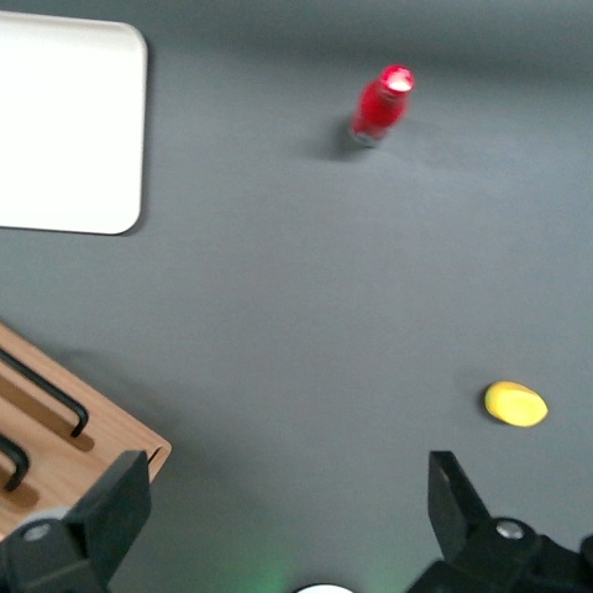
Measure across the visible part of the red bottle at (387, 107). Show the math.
Actual span ≈ 5.2 cm
Endpoints: (361, 94), (403, 115)
Span in pixels = sqrt((403 - 361)^2 + (115 - 94)^2) = 47 px
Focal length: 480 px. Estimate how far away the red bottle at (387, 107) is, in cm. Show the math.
Distance = focal length * actual span / span in pixels = 480 * 5.2 / 47 = 53.1 cm
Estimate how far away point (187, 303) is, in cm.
65.5
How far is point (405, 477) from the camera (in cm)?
69.6
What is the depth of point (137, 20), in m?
0.615
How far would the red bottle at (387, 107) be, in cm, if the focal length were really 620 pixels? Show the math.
Distance = focal length * actual span / span in pixels = 620 * 5.2 / 47 = 68.6 cm
